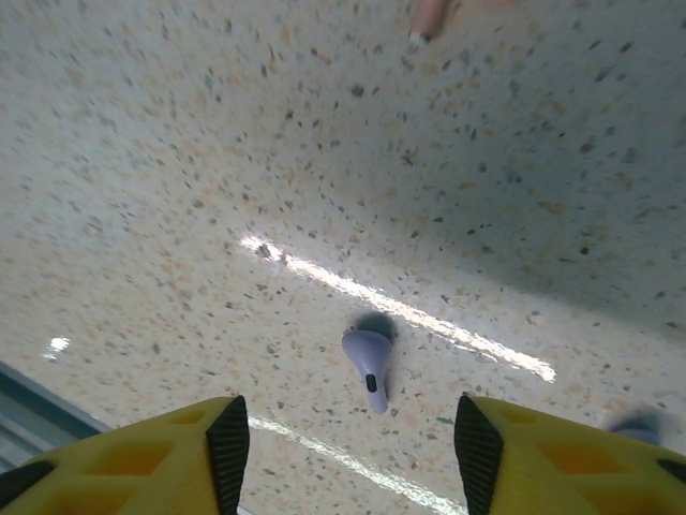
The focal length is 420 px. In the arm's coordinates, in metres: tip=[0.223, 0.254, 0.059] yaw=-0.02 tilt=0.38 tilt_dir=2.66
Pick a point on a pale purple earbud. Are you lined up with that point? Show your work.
Pale purple earbud: at (368, 348)
Spot straight below the gripper: (400, 325)
Offset right in the picture ≈ -0.008 m
Offset up in the picture ≈ -0.005 m
Picture right, in the arm's axes = (cos(yaw), sin(yaw)) = (cos(-0.02), sin(-0.02)) = (1.000, -0.020)
Picture up, in the arm's axes = (-sin(yaw), cos(yaw)) = (0.020, 1.000)
Move = offset right · picture right + offset up · picture up = -0.008 · (1.000, -0.020) + (-0.005) · (0.020, 1.000) = (-0.008, -0.005) m
New position = tip + move = (0.223, 0.254) + (-0.008, -0.005) = (0.215, 0.249) m
Length of the move = √((-0.008)² + (-0.005)²) = 0.009 m
Lined up (within 0.02 m)? 0.009 < 0.02, so yes
